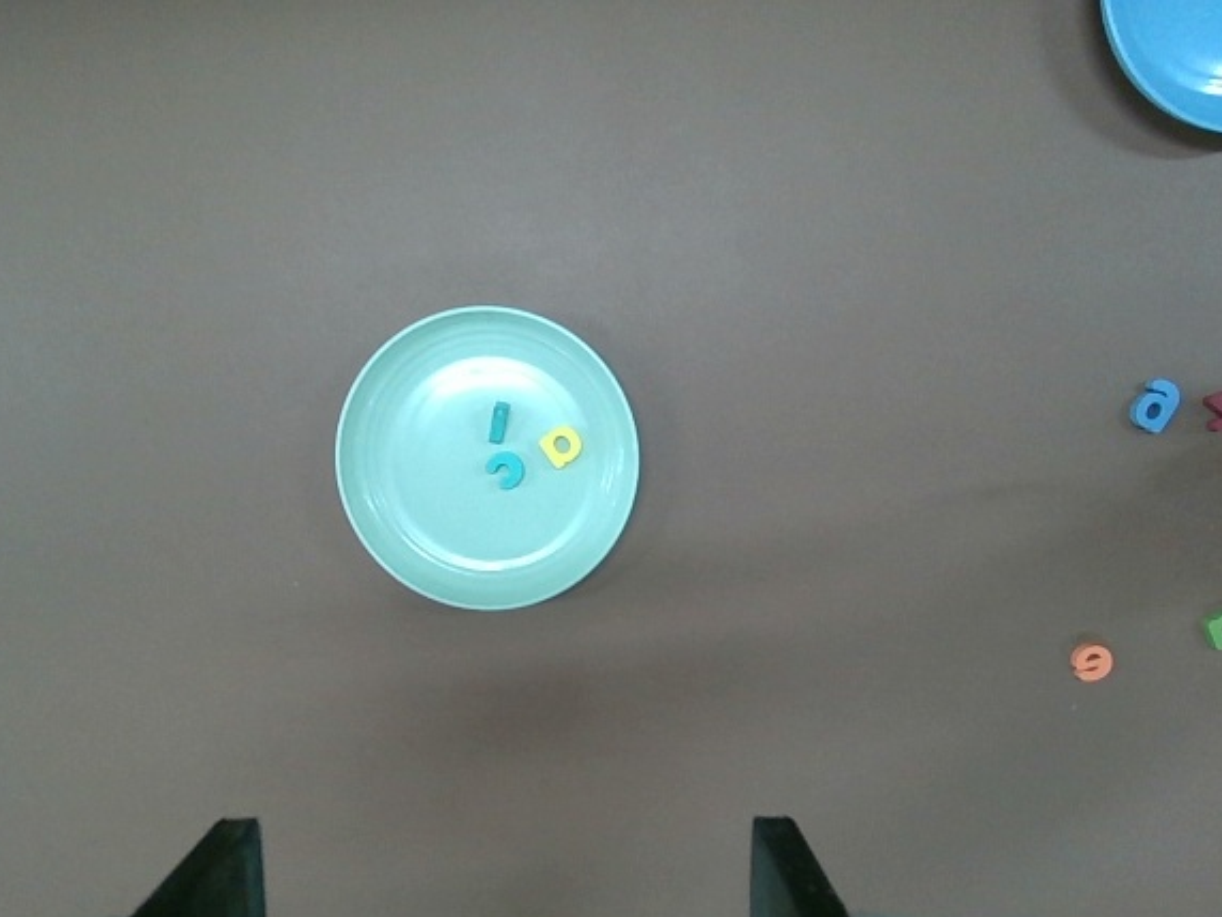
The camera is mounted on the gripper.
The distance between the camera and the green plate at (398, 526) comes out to 22.0 inches.
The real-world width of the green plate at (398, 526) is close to 7.8 inches.
